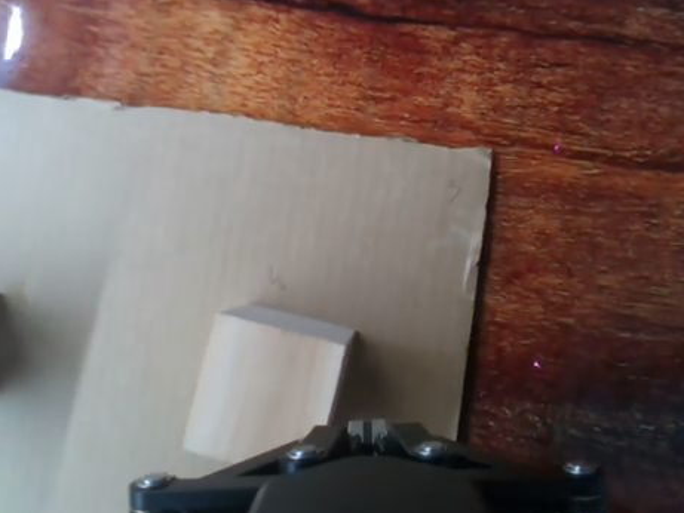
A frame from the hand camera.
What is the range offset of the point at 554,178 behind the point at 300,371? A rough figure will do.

5 cm

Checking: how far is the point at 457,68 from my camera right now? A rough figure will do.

35 cm

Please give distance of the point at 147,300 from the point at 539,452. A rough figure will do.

22 cm

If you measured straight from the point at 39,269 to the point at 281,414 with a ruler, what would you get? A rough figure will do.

16 cm

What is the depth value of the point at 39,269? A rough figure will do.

36 cm

